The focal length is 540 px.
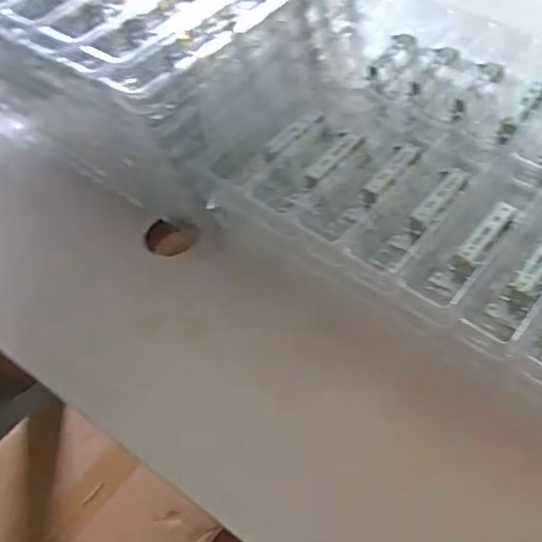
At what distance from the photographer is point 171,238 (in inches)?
26.02

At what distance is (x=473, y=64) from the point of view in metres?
0.556

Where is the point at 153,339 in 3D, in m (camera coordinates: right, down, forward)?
(-0.099, 0.069, 0.551)

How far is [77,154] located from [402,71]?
36.5 cm

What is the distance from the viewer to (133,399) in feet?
1.712

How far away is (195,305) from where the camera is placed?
1.844 feet

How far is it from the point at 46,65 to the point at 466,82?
38.1 centimetres

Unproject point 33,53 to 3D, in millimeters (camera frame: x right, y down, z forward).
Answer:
(-184, -176, 556)

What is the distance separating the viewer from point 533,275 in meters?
0.375

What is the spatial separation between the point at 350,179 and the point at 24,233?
0.460m

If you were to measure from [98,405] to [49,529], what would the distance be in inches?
14.40

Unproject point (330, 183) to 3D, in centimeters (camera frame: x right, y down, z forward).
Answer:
(6.1, -7.5, 50.2)

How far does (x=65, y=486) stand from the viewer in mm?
800

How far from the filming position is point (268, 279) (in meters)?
0.556

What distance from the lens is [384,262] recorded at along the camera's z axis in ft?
1.485

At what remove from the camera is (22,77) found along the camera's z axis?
0.631m
